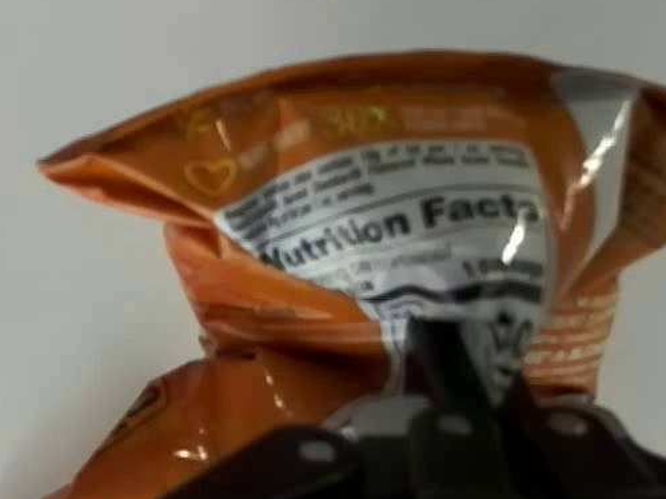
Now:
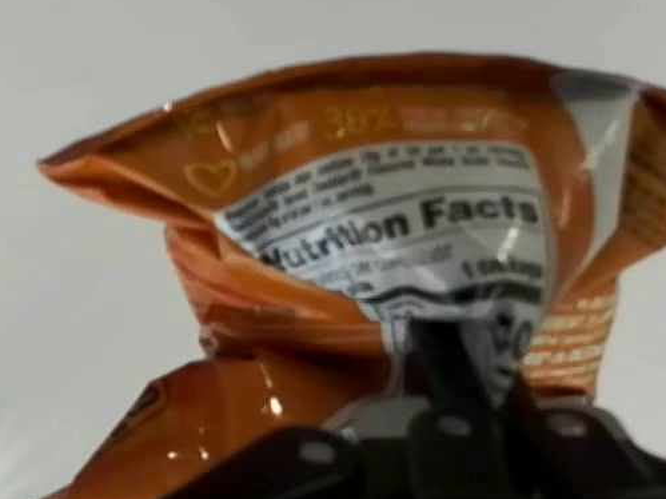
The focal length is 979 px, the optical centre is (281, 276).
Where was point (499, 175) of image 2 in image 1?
moved
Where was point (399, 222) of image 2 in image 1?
moved
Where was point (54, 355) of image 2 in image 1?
out of view
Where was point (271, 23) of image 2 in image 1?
out of view
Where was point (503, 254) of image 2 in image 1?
moved
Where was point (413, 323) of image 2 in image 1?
moved
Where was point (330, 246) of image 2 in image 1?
moved
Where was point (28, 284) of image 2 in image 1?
out of view
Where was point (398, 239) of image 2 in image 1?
moved
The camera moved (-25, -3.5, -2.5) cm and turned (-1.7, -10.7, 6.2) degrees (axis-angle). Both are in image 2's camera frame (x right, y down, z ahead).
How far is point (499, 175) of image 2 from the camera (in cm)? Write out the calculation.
Same point in image 1: it moved, so can't triangulate
Depth ≈ 14.5 cm
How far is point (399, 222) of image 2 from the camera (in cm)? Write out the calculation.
Same point in image 1: it moved, so can't triangulate
Depth ≈ 14.4 cm
